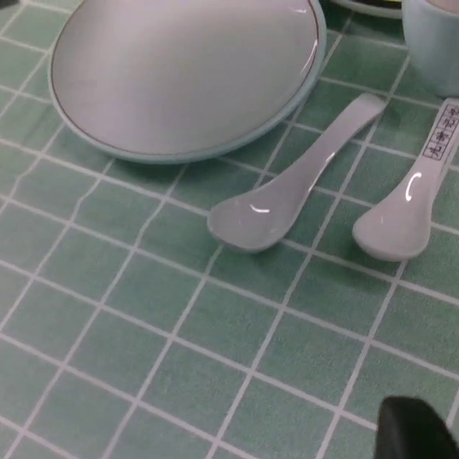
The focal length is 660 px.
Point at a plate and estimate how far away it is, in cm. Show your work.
Position in the image: (183, 75)
Edge pixels: (50, 81), (315, 81)
Apparent span = 315 - 50 = 265 px
Actual span ~ 17.4 cm
Depth = focal length * actual span / apparent span = 660 * 17.4 / 265 = 43.3 cm
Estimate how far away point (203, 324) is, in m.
0.359
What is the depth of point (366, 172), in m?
0.388
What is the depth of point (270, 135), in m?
0.414
